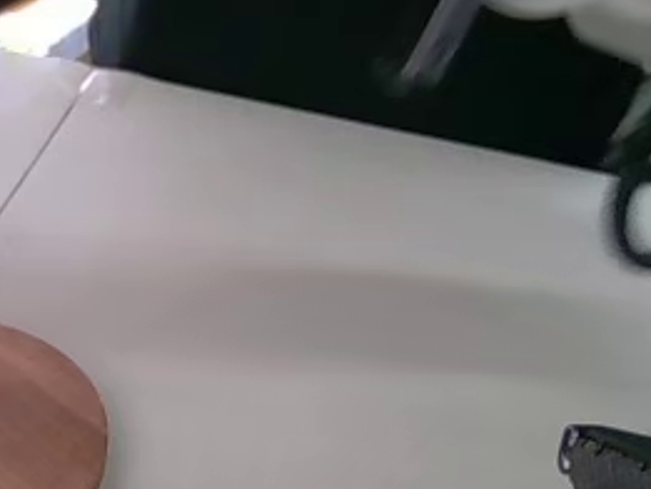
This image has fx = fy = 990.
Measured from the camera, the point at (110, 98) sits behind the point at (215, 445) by twenty-two centimetres.
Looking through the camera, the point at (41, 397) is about thirty-nine centimetres away.
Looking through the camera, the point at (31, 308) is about forty-five centimetres away.
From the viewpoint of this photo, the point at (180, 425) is forty-one centimetres away.
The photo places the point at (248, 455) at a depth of forty-one centimetres.
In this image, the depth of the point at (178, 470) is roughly thirty-nine centimetres.
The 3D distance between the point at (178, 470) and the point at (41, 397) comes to six centimetres.
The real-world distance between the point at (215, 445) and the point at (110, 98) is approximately thirty centimetres.
